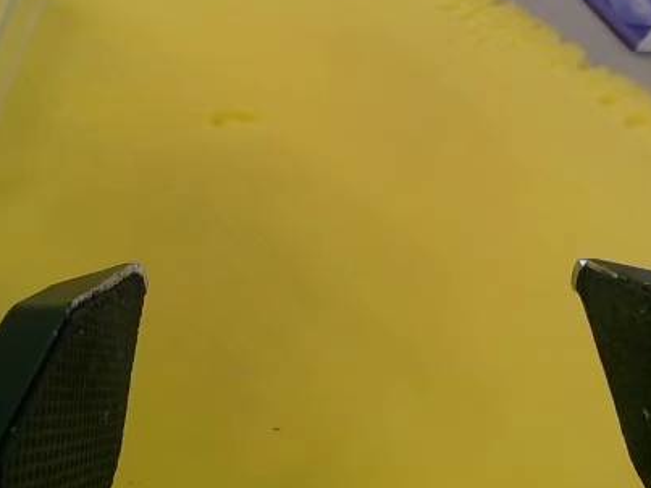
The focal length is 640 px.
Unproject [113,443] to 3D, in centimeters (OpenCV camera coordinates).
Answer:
(-2.9, 2.7, 8.6)

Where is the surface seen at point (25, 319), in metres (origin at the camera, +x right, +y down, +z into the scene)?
(-0.034, 0.009, 0.071)

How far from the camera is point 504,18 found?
11.80 inches

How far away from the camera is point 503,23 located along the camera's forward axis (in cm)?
29.7

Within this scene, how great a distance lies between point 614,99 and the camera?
11.20 inches

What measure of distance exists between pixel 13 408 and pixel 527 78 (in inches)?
10.23

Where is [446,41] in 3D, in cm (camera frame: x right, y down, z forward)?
(5.3, -8.8, 27.4)

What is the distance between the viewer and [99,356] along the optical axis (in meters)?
0.080

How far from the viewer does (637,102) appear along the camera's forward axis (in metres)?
0.289

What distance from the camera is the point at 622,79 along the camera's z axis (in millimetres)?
297

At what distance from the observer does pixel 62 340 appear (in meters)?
0.069

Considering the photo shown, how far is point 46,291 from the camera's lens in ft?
0.268

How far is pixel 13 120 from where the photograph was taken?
174 millimetres
